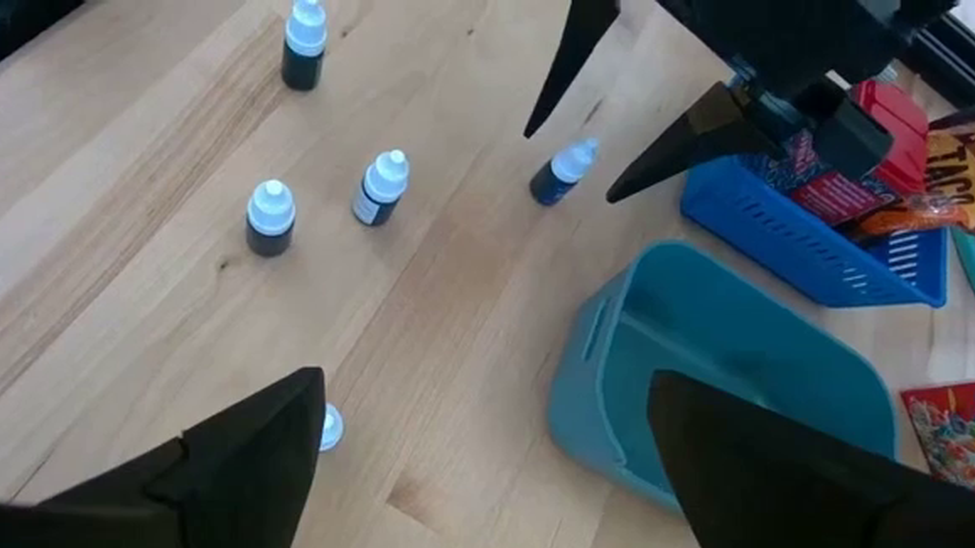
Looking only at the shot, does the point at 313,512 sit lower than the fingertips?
Yes.
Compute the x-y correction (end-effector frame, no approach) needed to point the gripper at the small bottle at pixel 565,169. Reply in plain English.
Depth aside, aligning with the small bottle at pixel 565,169 needs a move of 5.2 cm right and 2.1 cm up.
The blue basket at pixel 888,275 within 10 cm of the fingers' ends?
No
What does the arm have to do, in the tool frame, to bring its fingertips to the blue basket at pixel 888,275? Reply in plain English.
The fingertips will meet the blue basket at pixel 888,275 after a gripper-frame move of 23.0 cm right, 3.5 cm down and 18.3 cm forward.
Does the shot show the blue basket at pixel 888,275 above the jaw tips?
Yes.
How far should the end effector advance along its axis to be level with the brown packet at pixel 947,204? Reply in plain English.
To be level with the brown packet at pixel 947,204, the gripper must still advance 20.8 cm.
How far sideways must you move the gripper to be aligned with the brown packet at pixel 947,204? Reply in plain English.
Compared with the fingertips, the brown packet at pixel 947,204 sits off to the side by 27.2 cm right.
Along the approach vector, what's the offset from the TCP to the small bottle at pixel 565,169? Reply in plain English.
The approach depth from the fingertips to the small bottle at pixel 565,169 is about 18.3 cm.
